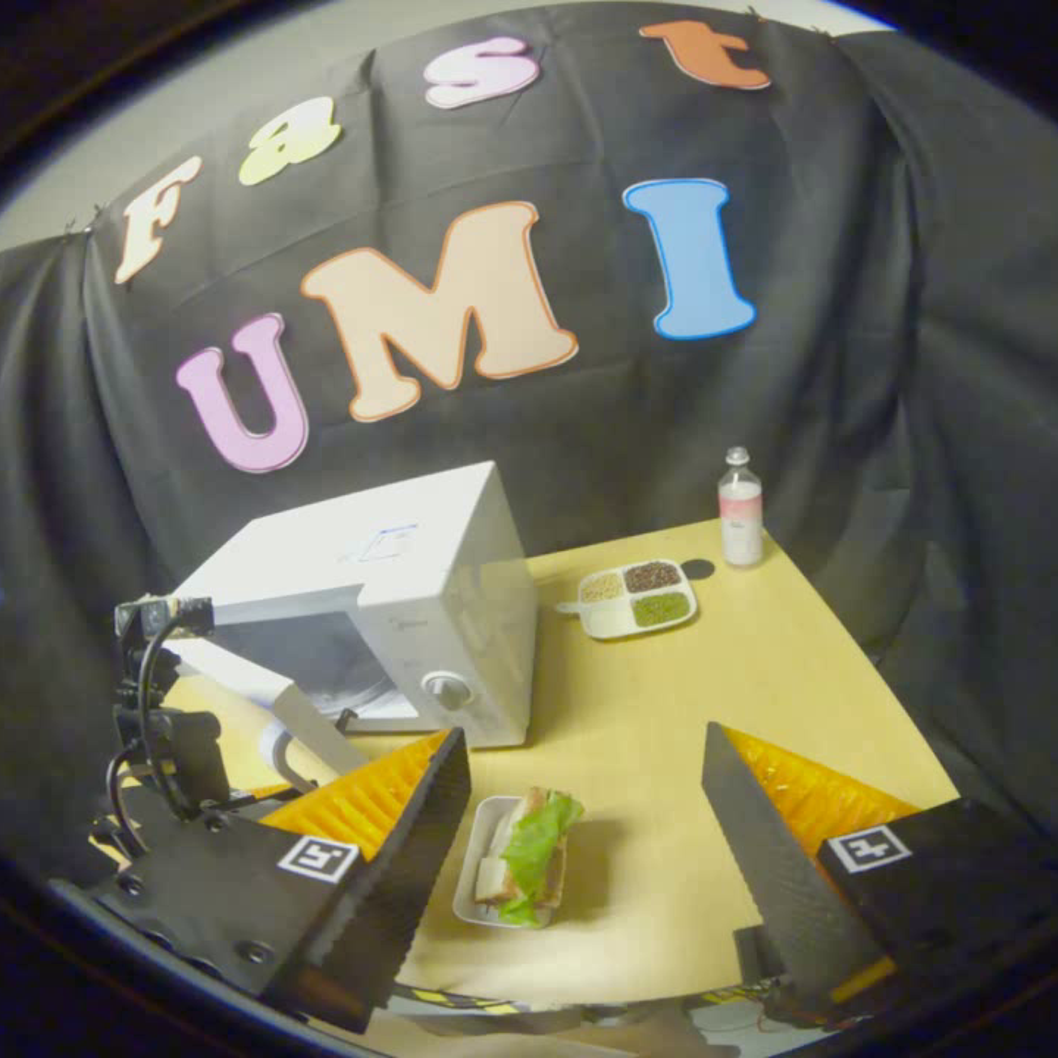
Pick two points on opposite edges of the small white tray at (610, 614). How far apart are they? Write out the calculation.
Actual size ~ 15.9 cm
Opposite edges: (572, 614), (690, 586)
Size in pixels = sqrt((690 - 572)**2 + (614 - 586)**2) = 121 px
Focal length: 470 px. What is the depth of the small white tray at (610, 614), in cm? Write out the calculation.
Distance from the camera = focal length * actual size / size in pixels = 470 * 15.9 / 121 = 61.8 cm
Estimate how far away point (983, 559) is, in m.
0.561
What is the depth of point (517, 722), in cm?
42.6
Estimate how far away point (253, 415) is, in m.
0.622
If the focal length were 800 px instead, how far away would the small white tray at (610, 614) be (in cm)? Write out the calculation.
Distance from the camera = focal length * actual size / size in pixels = 800 * 15.9 / 121 = 105.1 cm
